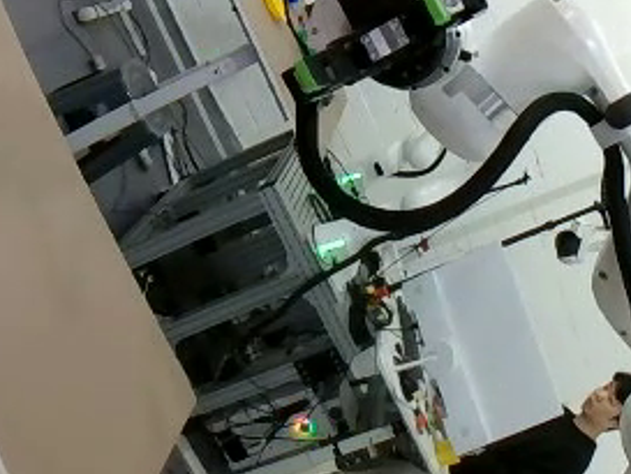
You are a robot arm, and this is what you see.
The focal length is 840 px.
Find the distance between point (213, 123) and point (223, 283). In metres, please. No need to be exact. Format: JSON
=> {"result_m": 1.6}
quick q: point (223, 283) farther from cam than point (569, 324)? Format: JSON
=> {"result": false}
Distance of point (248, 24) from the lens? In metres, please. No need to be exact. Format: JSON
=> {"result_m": 2.1}
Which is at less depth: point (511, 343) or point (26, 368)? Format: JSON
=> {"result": "point (26, 368)"}
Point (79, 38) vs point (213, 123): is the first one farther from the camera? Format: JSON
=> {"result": false}
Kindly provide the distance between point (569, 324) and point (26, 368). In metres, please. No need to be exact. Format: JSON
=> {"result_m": 3.5}
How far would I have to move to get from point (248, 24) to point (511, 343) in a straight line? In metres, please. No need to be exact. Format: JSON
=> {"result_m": 1.2}
